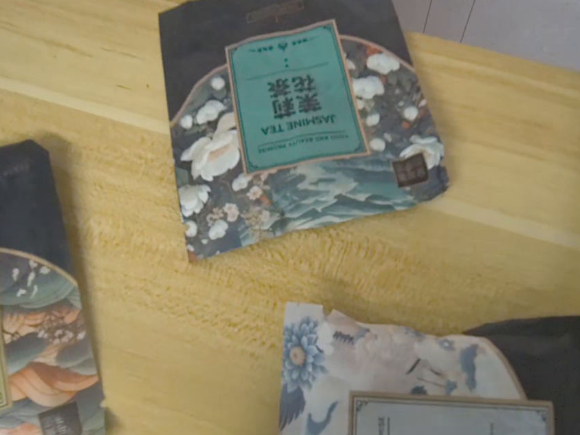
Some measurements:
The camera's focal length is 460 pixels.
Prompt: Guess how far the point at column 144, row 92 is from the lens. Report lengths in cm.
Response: 16.0 centimetres.

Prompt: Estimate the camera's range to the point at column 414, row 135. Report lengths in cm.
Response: 13.8 centimetres.

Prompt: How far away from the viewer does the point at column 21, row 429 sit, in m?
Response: 0.119 metres.

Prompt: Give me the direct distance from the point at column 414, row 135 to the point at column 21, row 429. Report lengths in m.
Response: 0.130 metres.

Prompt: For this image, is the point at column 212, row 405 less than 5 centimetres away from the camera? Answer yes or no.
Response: No.

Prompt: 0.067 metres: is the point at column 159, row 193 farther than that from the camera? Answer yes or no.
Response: Yes.

